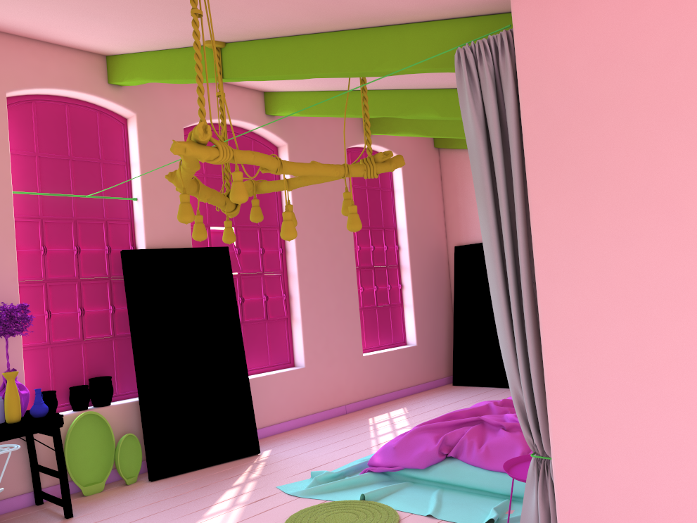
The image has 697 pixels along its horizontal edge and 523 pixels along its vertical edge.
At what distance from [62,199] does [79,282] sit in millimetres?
811

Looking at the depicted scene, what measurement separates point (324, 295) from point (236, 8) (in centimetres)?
477

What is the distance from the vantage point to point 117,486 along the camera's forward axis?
567 cm

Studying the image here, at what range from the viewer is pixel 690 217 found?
2373 millimetres

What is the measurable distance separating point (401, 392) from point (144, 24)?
20.3ft

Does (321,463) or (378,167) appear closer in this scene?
(378,167)

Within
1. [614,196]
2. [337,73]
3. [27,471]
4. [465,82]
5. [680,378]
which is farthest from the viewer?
[27,471]

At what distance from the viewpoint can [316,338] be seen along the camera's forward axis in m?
7.95

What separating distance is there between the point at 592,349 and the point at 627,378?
18cm

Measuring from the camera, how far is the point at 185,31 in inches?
182

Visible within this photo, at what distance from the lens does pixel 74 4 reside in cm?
417

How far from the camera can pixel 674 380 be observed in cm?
242

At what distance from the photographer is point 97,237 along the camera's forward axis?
620cm

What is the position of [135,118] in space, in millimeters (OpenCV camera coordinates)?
(-2185, -1463, 6424)

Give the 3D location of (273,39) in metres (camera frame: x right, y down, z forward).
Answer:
(-0.54, -1.59, 4.50)

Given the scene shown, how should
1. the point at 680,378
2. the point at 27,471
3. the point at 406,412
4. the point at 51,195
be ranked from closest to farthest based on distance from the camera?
the point at 680,378
the point at 27,471
the point at 51,195
the point at 406,412

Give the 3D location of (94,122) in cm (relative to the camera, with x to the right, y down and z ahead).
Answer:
(-255, -139, 630)

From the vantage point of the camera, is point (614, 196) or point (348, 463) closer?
point (614, 196)

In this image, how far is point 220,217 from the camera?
7314 mm

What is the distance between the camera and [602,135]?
8.51 feet

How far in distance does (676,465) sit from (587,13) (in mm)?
1868

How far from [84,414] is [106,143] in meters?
2.70

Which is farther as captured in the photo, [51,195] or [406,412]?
[406,412]
